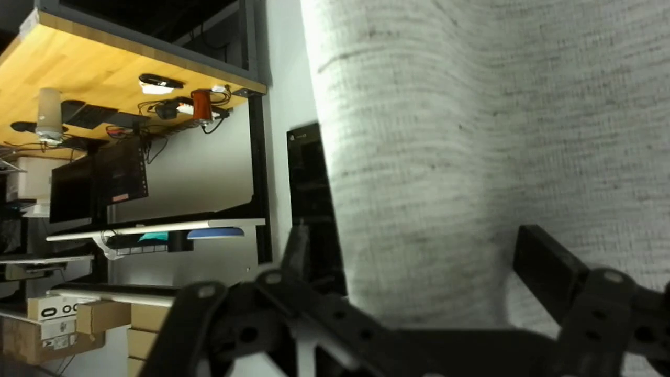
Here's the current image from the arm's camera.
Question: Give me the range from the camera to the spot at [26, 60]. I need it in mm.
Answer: 1420 millimeters

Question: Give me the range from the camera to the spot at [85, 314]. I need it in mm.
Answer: 1862 millimeters

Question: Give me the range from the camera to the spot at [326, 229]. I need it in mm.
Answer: 1680 millimeters

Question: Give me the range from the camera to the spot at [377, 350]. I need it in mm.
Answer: 79 millimeters

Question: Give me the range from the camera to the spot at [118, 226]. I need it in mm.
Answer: 1897 millimeters

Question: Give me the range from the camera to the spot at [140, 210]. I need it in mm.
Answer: 2549 millimeters

